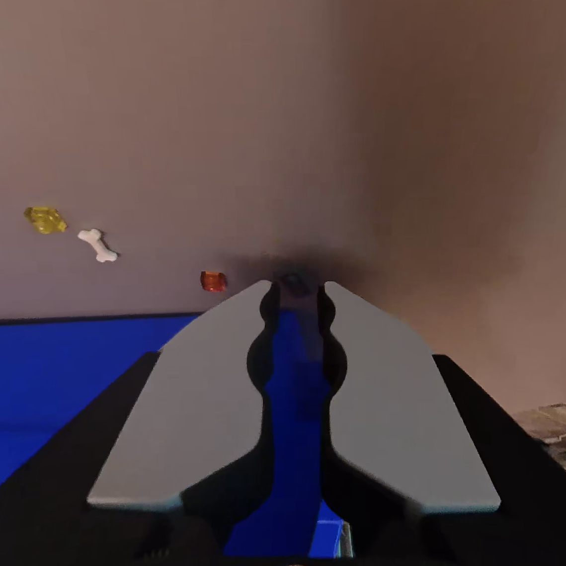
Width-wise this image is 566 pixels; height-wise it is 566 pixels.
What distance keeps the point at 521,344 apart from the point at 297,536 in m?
0.14

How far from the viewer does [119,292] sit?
16.9 centimetres

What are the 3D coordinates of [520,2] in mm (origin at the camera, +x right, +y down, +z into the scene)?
(42, -49, 73)

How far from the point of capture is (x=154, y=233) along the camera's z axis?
135 mm

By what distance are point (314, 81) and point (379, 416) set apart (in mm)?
71

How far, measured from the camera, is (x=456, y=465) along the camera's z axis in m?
0.07

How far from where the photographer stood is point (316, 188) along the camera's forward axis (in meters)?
0.11

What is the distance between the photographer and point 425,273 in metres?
0.14

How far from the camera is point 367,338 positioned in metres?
0.10

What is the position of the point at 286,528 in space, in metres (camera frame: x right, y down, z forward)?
(0.002, 0.073, 0.112)

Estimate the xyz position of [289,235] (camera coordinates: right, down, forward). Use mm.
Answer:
(3, -14, 131)

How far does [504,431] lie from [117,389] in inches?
3.05

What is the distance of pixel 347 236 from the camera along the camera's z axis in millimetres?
129

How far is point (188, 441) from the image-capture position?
0.233ft

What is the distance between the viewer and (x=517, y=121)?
9.1 cm
